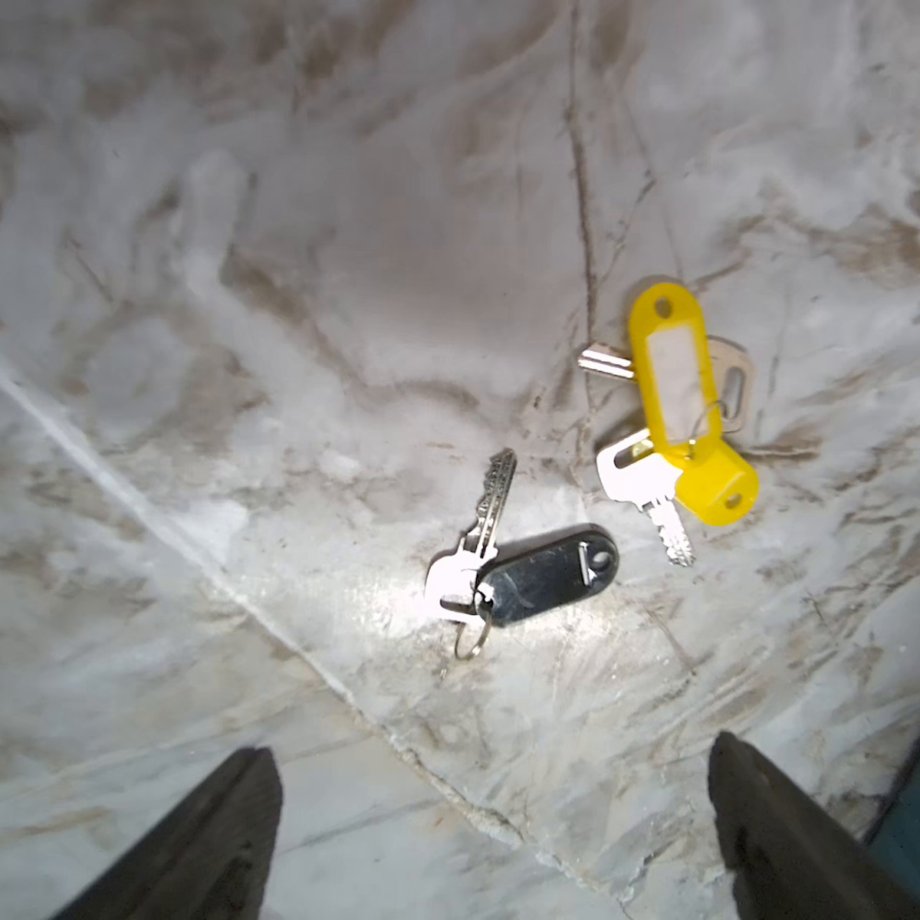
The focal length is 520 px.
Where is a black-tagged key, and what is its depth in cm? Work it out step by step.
Position in the image: (552, 576)
Endpoints: (478, 602), (616, 551)
Apparent size = √((616 - 478)² + (602 - 551)²) = 147 px
Physical size ≈ 4.8 cm
Distance = focal length × physical size / apparent size = 520 × 4.8 / 147 = 17.0 cm
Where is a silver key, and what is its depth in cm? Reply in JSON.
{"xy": [639, 481], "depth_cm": 16.3}
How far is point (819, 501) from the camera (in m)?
0.180
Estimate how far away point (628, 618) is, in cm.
18.1
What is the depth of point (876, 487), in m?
0.183
